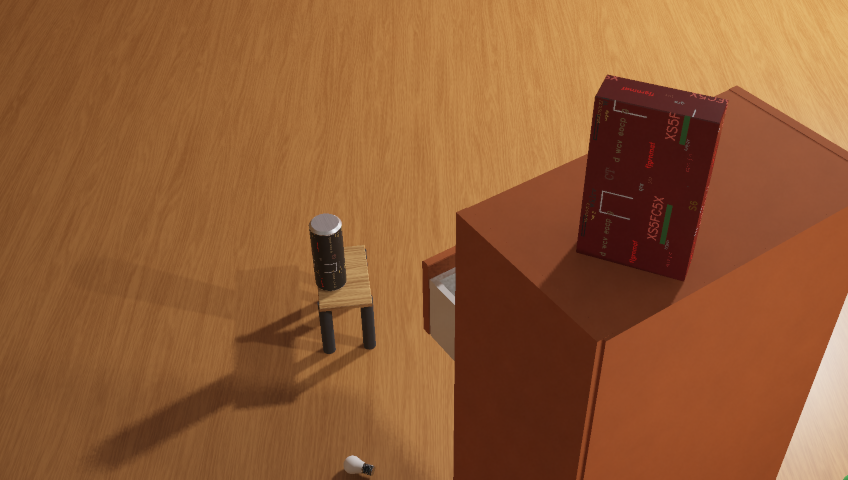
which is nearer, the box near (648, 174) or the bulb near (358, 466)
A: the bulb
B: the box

B

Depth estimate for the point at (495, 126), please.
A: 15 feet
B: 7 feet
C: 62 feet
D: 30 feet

B

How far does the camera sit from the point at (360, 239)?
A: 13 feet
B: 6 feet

B

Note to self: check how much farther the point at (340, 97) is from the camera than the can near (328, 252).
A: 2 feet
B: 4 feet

A

